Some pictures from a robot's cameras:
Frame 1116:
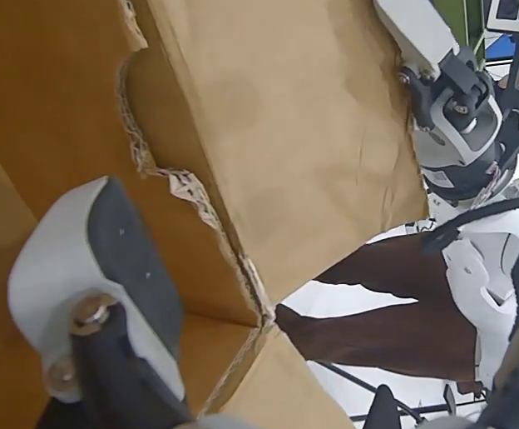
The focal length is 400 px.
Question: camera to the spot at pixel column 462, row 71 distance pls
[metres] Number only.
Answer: 0.192

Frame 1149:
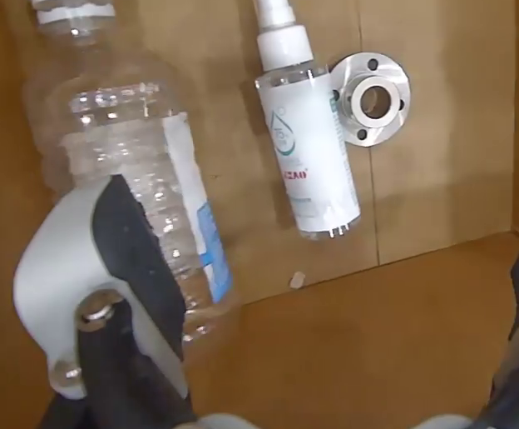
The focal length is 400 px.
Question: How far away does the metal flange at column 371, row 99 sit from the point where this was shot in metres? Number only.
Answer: 0.231

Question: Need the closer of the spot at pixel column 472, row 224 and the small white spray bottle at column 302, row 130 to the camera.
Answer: small white spray bottle at column 302, row 130

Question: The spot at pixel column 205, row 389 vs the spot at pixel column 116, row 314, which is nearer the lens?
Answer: spot at pixel column 116, row 314

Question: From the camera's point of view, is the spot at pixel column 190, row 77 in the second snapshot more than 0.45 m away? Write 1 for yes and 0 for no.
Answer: 0

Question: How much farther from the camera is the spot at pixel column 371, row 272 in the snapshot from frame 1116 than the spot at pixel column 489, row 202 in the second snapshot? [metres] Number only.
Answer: 0.805

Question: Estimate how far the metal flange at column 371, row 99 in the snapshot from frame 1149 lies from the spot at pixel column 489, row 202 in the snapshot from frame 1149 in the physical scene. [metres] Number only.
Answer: 0.124

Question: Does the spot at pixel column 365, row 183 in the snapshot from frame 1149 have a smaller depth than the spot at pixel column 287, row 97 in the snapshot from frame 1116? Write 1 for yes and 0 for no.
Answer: 0

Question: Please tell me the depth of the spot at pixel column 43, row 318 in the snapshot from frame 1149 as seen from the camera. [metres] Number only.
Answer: 0.088

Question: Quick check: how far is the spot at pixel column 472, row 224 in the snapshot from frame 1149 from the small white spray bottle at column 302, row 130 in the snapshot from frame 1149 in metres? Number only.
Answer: 0.159

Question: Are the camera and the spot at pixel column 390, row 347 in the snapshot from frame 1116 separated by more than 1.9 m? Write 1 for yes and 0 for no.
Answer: 0

